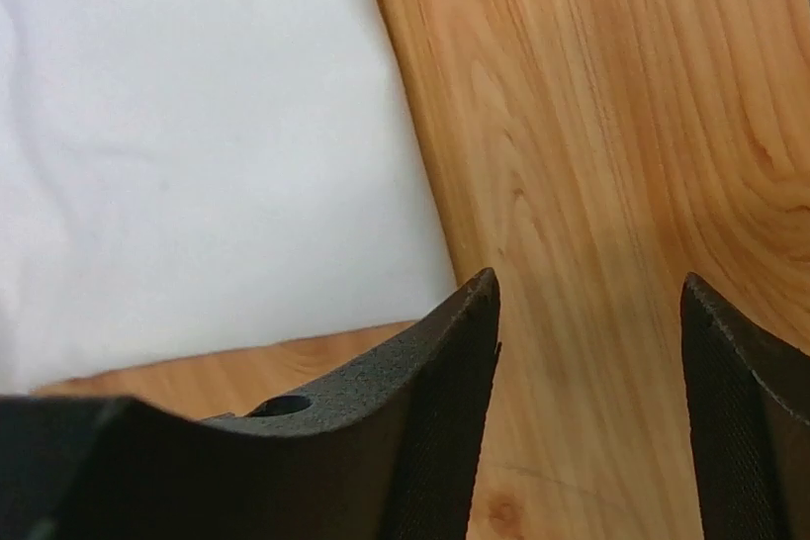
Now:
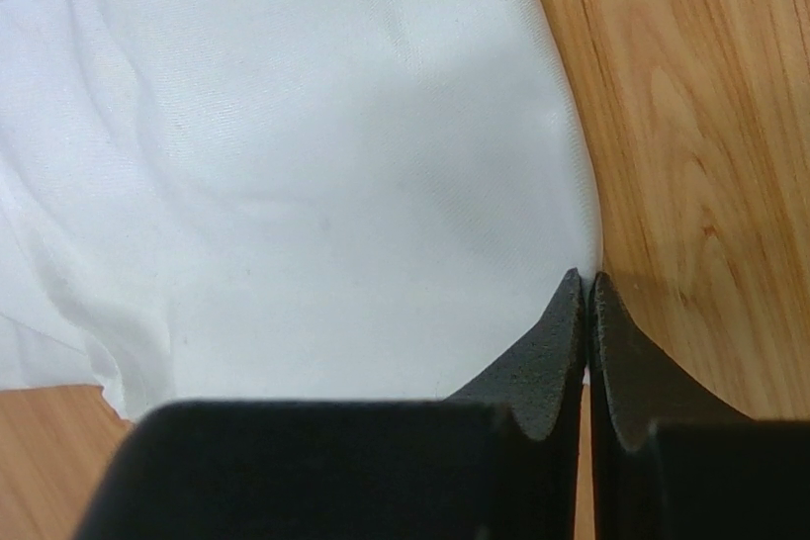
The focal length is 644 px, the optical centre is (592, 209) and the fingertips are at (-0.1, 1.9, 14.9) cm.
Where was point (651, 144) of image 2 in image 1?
[472, 123]
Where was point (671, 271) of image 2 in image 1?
[490, 230]
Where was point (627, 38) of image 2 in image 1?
[453, 38]
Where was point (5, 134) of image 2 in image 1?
out of view
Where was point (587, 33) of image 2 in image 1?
[424, 34]
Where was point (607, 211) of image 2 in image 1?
[437, 180]
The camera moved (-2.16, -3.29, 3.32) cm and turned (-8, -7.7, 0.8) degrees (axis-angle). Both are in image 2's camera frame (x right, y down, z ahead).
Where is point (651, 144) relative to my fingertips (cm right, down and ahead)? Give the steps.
In image 1: (472, 123)
Lens distortion: small
Corrected for the turn = (472, 123) rotated by (8, 7.7, -0.8) degrees = (556, 32)
Disparity in y = 32 - 144 = -112 px
Pixels from centre = 32 - 209 = -177 px
Depth = (focal length * move down - pixels from centre * move ahead) / disparity = (644 * (-3.29) - (-177) * 3.32) / (-112) = (-2118.76 - (-587.64)) / (-112) = -1531.12 / (-112) = 13.7 cm
Right of the camera = (x - centre x) * depth / focal length = (651 - 592) * 13.7 / 644 = 1.3 cm
Down from the camera = (y - centre y) * depth / focal length = (144 - 209) * 13.7 / 644 = -1.4 cm
From the fingertips = (right, down, depth) - fingertips = (1.3, -1.4, 13.7) - (-0.1, 1.9, 14.9) = (1.4, -3.3, -1.2) cm
Would the fingertips close on that exact spot? no
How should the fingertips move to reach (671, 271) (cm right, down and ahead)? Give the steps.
In image 1: (490, 230)
Lens distortion: small
Corrected for the turn = (490, 230) rotated by (8, 7.7, -0.8) degrees = (577, 141)
Disparity in y = 141 - 271 = -130 px
Pixels from centre = 141 - 209 = -68 px
Depth = (focal length * move down - pixels from centre * move ahead) / disparity = (644 * (-3.29) - (-68) * 3.32) / (-130) = (-2118.76 - (-225.76)) / (-130) = -1893 / (-130) = 14.6 cm
Right of the camera = (x - centre x) * depth / focal length = (671 - 592) * 14.6 / 644 = 1.8 cm
Down from the camera = (y - centre y) * depth / focal length = (271 - 209) * 14.6 / 644 = 1.4 cm
From the fingertips = (right, down, depth) - fingertips = (1.8, 1.4, 14.6) - (-0.1, 1.9, 14.9) = (1.9, -0.5, -0.3) cm
Would the fingertips close on that exact spot? yes
